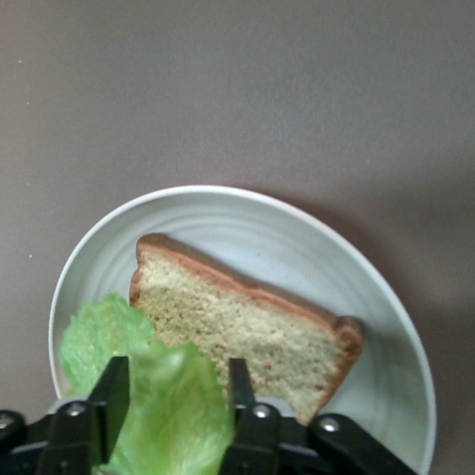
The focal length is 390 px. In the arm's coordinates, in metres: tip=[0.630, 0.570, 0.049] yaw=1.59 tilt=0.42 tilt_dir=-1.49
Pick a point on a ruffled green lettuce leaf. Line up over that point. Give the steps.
Ruffled green lettuce leaf: at (168, 398)
Spot straight below the gripper: (179, 380)
Gap right in the image ~ 0.002 m
Gap up in the image ~ -0.001 m
Image right, in the arm's axes = (cos(yaw), sin(yaw)) = (cos(1.59), sin(1.59)) = (-0.019, 1.000)
Image up, in the arm's axes = (-sin(yaw), cos(yaw)) = (-1.000, -0.019)
Move = gap right * image right + gap up * image up = 0.002 * (-0.019, 1.000) + (-0.001) * (-1.000, -0.019) = (0.001, 0.002) m
Goal = tip + move = (0.630, 0.570) + (0.001, 0.002) = (0.631, 0.572) m
Length of the move = sqrt(0.001**2 + 0.002**2) = 0.002 m
Already lined up (within 0.02 m)? 0.002 < 0.02, so yes
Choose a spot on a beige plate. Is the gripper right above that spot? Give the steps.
Beige plate: at (382, 288)
Spot straight below the gripper: (179, 380)
Gap right in the image ~ 0.078 m
Gap up in the image ~ 0.041 m
Image right, in the arm's axes = (cos(yaw), sin(yaw)) = (cos(1.59), sin(1.59)) = (-0.019, 1.000)
Image up, in the arm's axes = (-sin(yaw), cos(yaw)) = (-1.000, -0.019)
Move = gap right * image right + gap up * image up = 0.078 * (-0.019, 1.000) + 0.041 * (-1.000, -0.019) = (-0.042, 0.077) m
Goal = tip + move = (0.630, 0.570) + (-0.042, 0.077) = (0.588, 0.647) m
Length of the move = sqrt((-0.042)**2 + 0.077**2) = 0.088 m
Lined up (within 0.02 m)? 0.088 >= 0.02, so no
